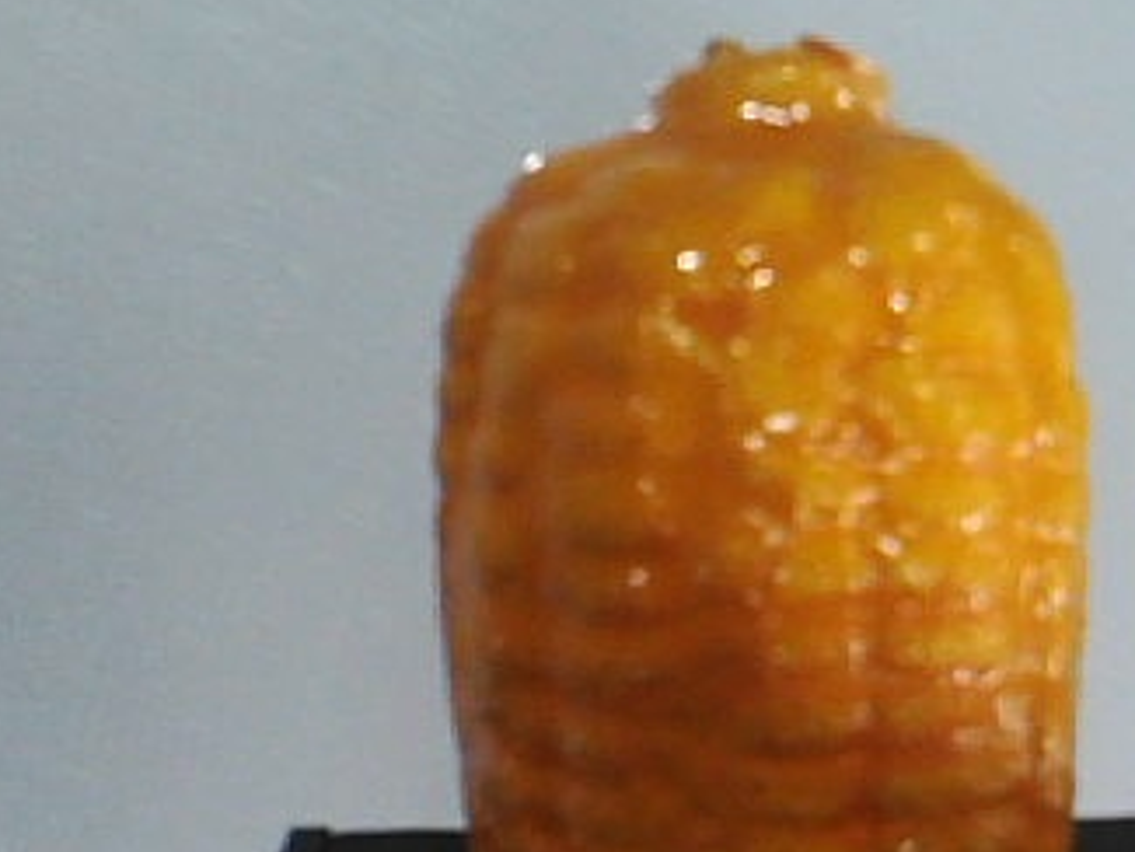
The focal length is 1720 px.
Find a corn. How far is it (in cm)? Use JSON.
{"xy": [766, 434], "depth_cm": 8.8}
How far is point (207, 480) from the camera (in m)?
0.216
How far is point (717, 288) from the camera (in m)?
0.089
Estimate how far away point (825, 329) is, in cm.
8.9
